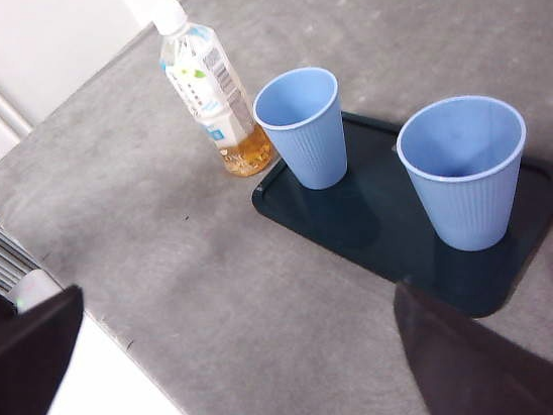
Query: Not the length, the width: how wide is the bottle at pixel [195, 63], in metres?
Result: A grasp on the bottle at pixel [195, 63] requires a jaw opening of about 0.064 metres.
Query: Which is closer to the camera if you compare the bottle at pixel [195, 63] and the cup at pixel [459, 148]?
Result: When the bottle at pixel [195, 63] and the cup at pixel [459, 148] are compared by distance to the camera, the closer is the cup.
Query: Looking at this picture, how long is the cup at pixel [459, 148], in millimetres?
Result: The span of the cup at pixel [459, 148] along its longest direction is 118 millimetres.
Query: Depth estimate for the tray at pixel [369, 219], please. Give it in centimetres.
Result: Looking through the camera, the tray at pixel [369, 219] is about 43.8 centimetres away.
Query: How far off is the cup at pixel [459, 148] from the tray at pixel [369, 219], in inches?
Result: The segment joining the tray at pixel [369, 219] and the cup at pixel [459, 148] has a length of 4.1 inches.
